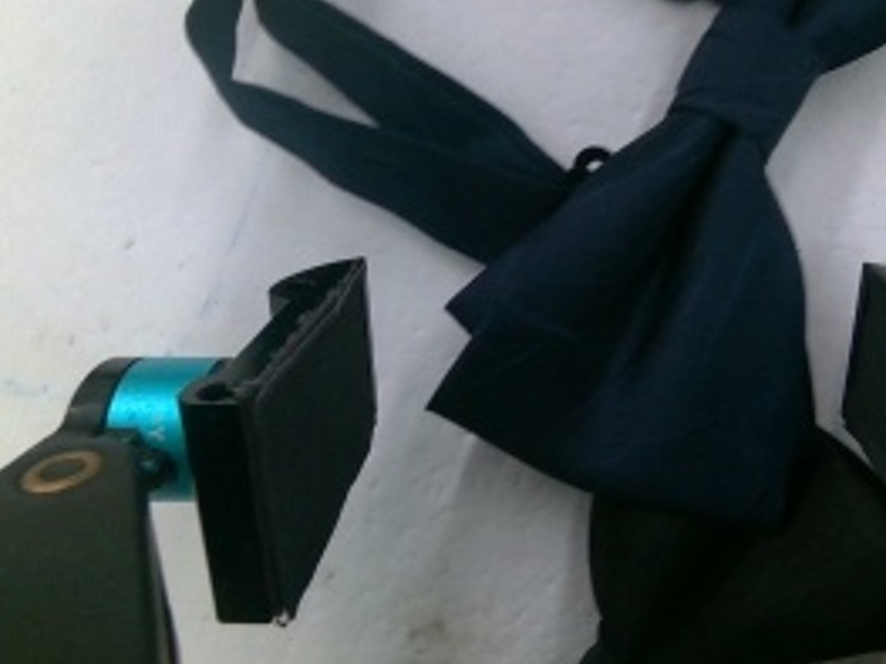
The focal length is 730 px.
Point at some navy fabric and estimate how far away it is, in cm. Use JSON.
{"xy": [631, 369], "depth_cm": 10.0}
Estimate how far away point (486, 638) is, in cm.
11.7
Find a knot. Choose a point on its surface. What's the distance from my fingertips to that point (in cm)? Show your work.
Where the fingertips would meet: pixel (601, 320), depth ≈ 11.4 cm
Knot: pixel (756, 69), depth ≈ 9.8 cm
Forward = object depth − fingertip depth = 9.8 − 11.4 = -1.6 cm
Right of the fingertips ≈ 1.9 cm
Down from the fingertips ≈ -3.5 cm
Distance = √(forward² + right² + down²) = √((-1.6)² + 1.9² + (-3.5)²) = 4.3 cm
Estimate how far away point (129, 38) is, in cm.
13.5
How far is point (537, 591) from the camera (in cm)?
11.6
